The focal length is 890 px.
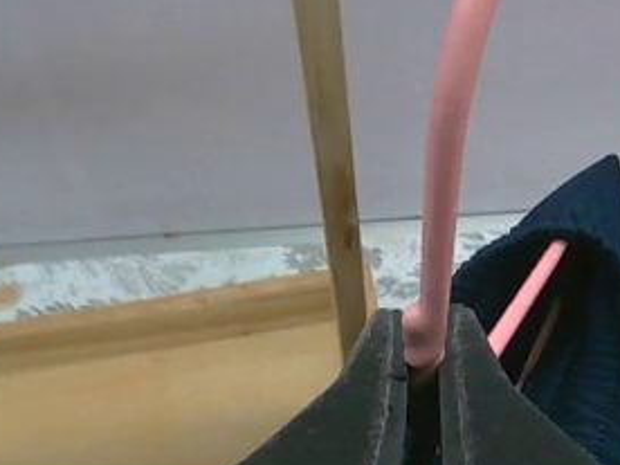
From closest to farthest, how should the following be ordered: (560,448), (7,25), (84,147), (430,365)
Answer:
(560,448) < (430,365) < (7,25) < (84,147)

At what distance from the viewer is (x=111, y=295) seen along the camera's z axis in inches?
29.49

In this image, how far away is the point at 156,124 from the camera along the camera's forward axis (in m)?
0.711

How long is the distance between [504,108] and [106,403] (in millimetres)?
377

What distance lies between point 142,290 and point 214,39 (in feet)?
0.730

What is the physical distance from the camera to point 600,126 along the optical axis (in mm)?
708

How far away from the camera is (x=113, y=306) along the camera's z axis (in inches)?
26.63

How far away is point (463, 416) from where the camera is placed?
0.306 ft

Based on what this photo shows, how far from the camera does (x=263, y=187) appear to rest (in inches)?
29.94

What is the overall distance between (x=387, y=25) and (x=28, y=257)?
1.218 feet

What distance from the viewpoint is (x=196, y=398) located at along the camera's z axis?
668mm

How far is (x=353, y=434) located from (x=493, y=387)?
21mm

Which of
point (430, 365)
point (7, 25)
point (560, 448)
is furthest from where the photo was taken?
point (7, 25)

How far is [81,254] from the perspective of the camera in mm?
785

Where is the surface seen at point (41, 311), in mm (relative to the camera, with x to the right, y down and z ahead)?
(-213, 63, 747)

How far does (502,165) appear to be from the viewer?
741 millimetres

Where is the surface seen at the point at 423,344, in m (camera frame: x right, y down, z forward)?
(0.017, 0.017, 0.130)

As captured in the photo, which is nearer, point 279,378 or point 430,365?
point 430,365

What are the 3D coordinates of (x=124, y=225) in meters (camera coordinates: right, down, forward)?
(-0.158, -0.006, 0.799)

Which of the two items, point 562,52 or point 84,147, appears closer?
point 562,52

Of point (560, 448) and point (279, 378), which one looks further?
point (279, 378)

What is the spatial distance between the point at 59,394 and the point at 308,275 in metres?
0.203

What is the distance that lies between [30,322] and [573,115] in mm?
447
